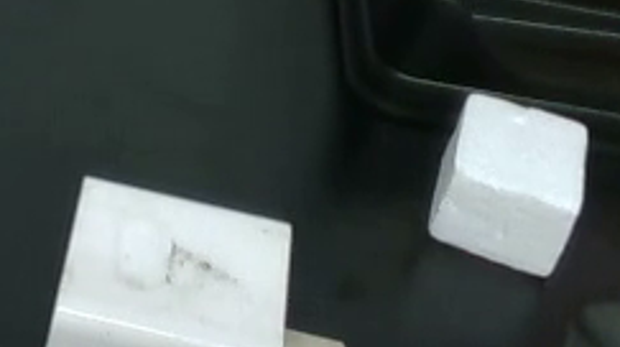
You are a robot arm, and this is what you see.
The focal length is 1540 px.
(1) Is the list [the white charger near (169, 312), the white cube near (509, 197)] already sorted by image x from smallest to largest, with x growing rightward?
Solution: yes
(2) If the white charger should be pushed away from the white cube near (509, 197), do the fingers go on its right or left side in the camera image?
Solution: right
